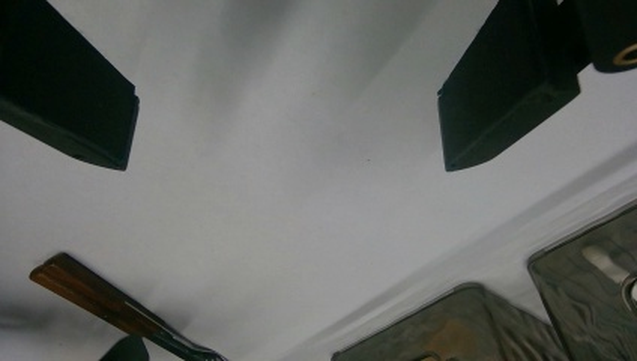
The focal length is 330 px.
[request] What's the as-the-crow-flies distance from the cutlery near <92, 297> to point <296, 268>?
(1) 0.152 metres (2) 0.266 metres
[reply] 1
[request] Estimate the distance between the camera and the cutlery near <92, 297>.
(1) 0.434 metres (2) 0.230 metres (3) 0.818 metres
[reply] 2
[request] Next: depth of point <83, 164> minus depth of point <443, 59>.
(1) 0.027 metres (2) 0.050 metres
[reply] 2
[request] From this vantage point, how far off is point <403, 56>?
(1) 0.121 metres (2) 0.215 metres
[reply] 1
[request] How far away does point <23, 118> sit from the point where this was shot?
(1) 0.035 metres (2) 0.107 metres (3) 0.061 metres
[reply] 3
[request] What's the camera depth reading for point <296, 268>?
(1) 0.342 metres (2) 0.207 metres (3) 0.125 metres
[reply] 2
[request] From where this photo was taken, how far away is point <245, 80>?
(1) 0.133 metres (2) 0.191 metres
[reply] 1
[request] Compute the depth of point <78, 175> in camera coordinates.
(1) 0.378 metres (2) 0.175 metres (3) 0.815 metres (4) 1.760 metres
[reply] 2
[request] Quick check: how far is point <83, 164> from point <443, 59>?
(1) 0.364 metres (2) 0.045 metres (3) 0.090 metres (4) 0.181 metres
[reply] 4
